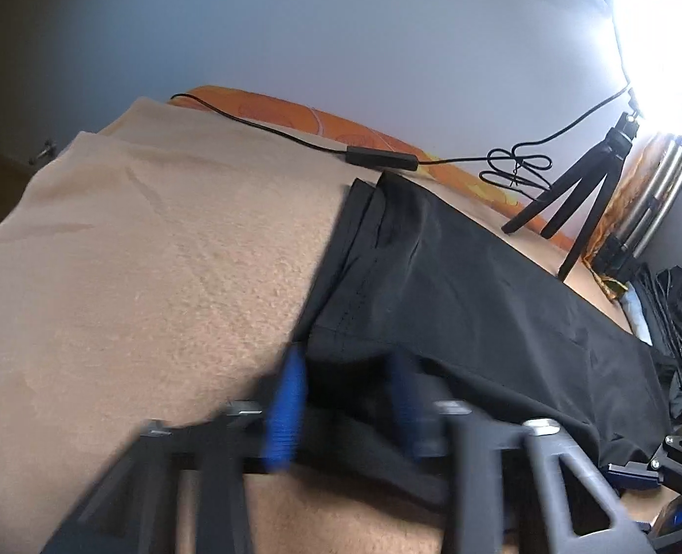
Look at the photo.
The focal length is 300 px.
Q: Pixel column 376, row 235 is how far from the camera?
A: 19.9cm
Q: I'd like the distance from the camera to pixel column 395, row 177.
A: 24.3cm
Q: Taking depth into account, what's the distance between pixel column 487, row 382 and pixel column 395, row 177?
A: 17.5cm
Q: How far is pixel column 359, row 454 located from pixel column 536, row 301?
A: 19.7cm
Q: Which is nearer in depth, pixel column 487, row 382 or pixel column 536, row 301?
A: pixel column 487, row 382
